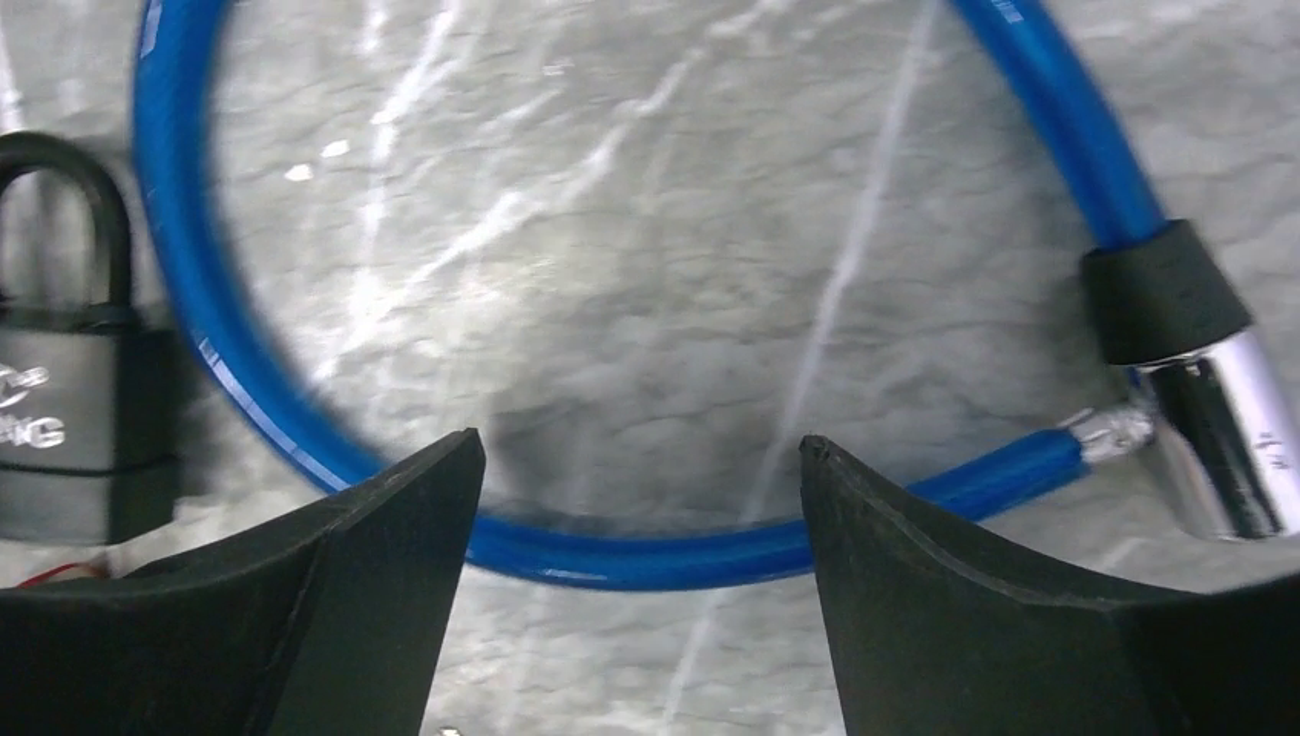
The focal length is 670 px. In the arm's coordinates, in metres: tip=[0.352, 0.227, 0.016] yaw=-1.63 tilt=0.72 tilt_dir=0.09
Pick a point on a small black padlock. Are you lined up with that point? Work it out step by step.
Small black padlock: at (88, 356)
Where the gripper would land, going straight down: (642, 439)
Gap right in the image: about -0.117 m
Gap up in the image: about 0.022 m
Image right, in the arm's axes = (cos(yaw), sin(yaw)) = (cos(-1.63), sin(-1.63)) = (-0.059, -0.998)
Image up, in the arm's axes = (-sin(yaw), cos(yaw)) = (0.998, -0.059)
Move = gap right * image right + gap up * image up = -0.117 * (-0.059, -0.998) + 0.022 * (0.998, -0.059) = (0.029, 0.115) m
Goal = tip + move = (0.352, 0.227) + (0.029, 0.115) = (0.381, 0.342) m
Distance to move = sqrt(0.029^2 + 0.115^2) = 0.119 m
Lined up (within 0.02 m)? 0.119 >= 0.02, so no
